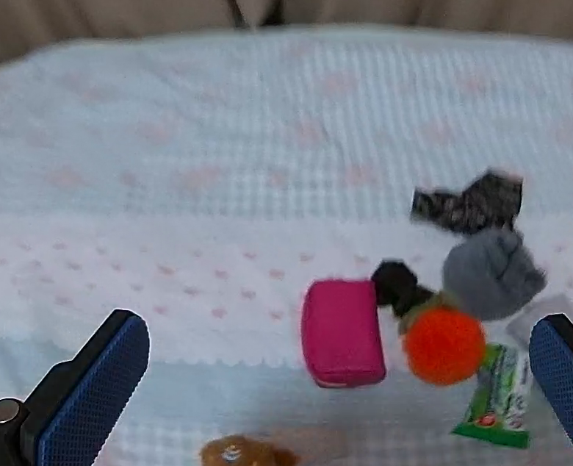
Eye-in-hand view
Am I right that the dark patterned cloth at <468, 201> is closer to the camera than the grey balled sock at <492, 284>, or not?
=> No
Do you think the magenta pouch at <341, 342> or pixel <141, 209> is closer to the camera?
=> magenta pouch at <341, 342>
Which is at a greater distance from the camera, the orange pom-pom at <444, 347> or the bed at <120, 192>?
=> bed
